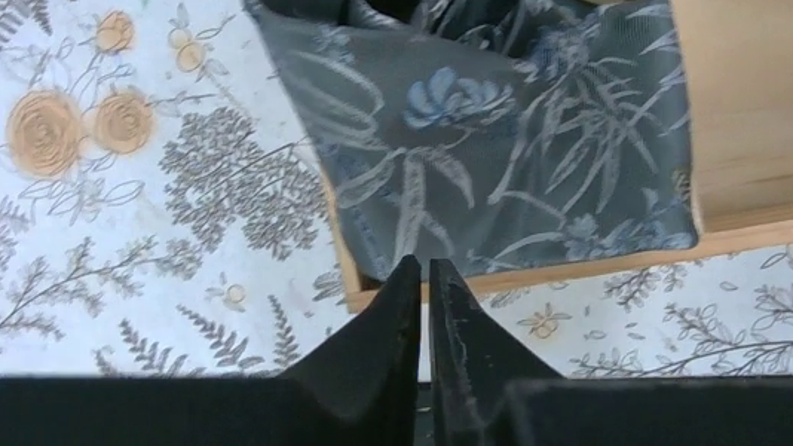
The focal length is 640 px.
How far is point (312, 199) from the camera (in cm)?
26.3
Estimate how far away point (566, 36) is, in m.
0.176
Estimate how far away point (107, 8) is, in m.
0.280
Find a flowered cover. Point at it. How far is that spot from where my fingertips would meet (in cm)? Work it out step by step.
Where the fingertips would meet: at (427, 275), depth ≈ 14.9 cm
Flowered cover: at (487, 92), depth ≈ 16.7 cm
Forward = object depth - fingertip depth = 16.7 - 14.9 = 1.8 cm
Right of the fingertips ≈ 1.6 cm
Down from the fingertips ≈ -4.5 cm
Distance = sqrt(forward^2 + right^2 + down^2) = sqrt(1.8^2 + 1.6^2 + (-4.5)^2) = 5.1 cm
